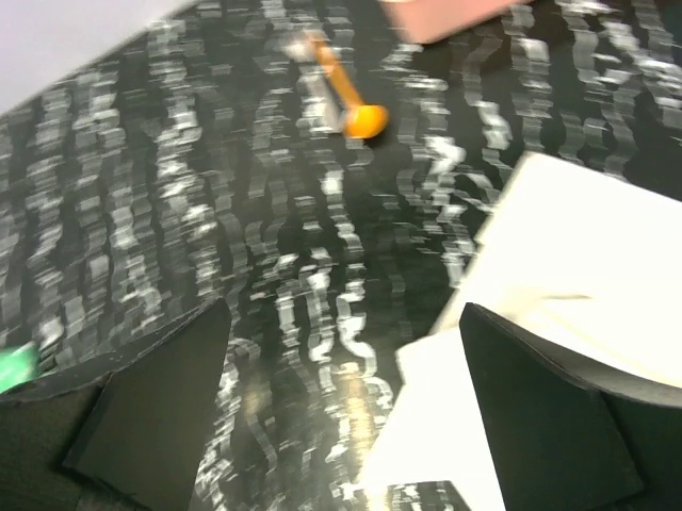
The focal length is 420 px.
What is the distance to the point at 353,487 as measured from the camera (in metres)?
0.412

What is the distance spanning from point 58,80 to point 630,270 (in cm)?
83.9

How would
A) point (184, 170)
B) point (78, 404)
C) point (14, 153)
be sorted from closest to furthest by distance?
point (78, 404) < point (184, 170) < point (14, 153)

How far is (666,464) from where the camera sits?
0.185ft

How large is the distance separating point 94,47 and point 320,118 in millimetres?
420

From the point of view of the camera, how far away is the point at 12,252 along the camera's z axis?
0.661 m

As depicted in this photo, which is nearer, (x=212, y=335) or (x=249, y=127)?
(x=212, y=335)

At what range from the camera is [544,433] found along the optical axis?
88 mm

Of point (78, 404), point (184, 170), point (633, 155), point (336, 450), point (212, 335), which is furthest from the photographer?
point (184, 170)

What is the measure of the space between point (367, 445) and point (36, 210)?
621mm

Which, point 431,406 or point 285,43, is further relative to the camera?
point 285,43

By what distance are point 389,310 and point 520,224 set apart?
0.490 feet

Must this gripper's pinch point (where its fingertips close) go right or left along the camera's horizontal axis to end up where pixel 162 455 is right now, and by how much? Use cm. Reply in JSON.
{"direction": "left", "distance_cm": 4.2}

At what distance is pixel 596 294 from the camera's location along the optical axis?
0.356 metres

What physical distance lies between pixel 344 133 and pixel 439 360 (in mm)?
263

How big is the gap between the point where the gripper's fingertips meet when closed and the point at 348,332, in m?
0.291

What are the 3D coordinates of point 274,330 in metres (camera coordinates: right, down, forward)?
(-0.079, 0.079, 0.467)

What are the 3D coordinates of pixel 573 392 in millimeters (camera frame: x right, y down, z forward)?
(42, 24, 76)

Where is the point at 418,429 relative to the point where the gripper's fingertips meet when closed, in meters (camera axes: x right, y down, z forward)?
(0.071, 0.142, 0.247)

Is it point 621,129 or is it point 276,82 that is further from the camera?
point 276,82

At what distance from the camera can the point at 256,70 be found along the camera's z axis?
525 millimetres

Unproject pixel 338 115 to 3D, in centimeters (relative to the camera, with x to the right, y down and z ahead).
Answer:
(-0.8, -16.4, 47.2)

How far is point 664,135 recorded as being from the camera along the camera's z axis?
0.353 metres

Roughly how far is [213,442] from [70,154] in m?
0.489

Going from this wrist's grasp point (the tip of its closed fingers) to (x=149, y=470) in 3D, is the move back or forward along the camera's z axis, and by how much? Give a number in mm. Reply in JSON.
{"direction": "back", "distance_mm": 56}

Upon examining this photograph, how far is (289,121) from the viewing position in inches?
19.57

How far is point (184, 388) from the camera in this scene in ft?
0.367
